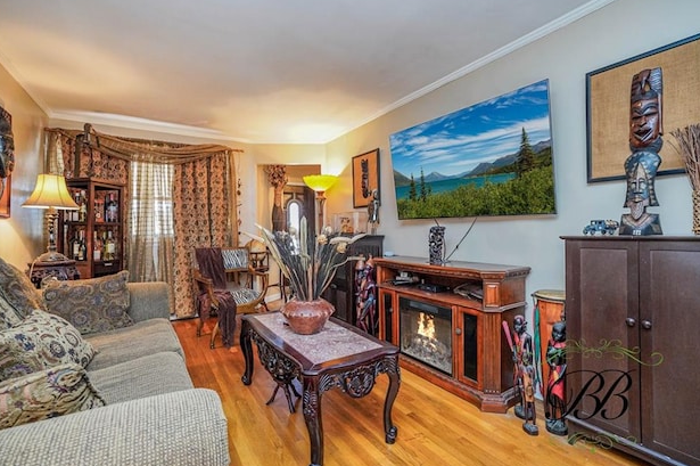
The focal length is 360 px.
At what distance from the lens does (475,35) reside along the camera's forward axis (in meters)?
2.51

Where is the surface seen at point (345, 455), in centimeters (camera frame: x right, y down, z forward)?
(-2, 116, 188)

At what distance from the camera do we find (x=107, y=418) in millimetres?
977

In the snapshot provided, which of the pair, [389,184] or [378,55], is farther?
[389,184]

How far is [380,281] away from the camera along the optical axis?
342 centimetres

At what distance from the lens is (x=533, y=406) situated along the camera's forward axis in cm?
217

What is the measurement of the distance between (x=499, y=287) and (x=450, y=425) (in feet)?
2.99

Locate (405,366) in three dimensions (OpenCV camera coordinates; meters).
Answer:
(0.48, 1.13, 3.05)

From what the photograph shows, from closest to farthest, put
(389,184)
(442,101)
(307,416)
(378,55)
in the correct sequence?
(307,416)
(378,55)
(442,101)
(389,184)

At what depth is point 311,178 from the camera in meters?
5.02

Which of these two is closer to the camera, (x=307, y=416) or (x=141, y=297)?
(x=307, y=416)

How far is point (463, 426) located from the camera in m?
2.16

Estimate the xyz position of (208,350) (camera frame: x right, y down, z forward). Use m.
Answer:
(-1.39, 1.15, 3.52)

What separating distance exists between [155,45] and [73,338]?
202 centimetres

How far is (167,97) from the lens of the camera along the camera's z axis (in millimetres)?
3590

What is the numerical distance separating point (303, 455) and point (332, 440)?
199 mm

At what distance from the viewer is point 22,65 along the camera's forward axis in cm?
287

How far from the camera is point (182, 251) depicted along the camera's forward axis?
4.71 m

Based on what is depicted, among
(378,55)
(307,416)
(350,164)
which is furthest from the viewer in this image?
(350,164)

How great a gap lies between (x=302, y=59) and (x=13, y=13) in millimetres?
1804

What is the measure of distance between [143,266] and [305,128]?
2.70 meters

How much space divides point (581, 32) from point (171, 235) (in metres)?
4.65
